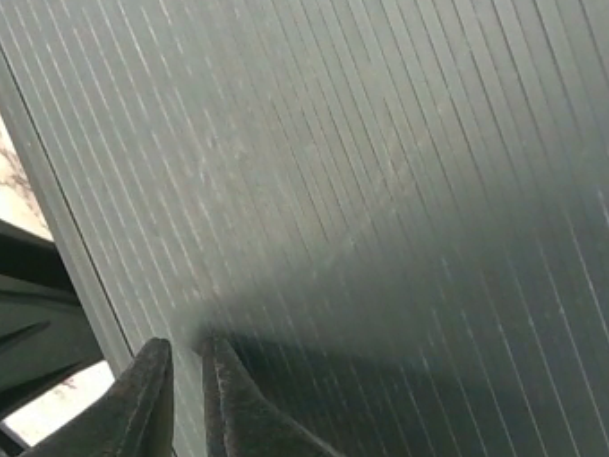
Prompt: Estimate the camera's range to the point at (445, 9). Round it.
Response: 4 in

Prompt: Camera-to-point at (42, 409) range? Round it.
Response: 15 in

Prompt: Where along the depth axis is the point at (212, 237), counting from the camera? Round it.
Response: 6 in

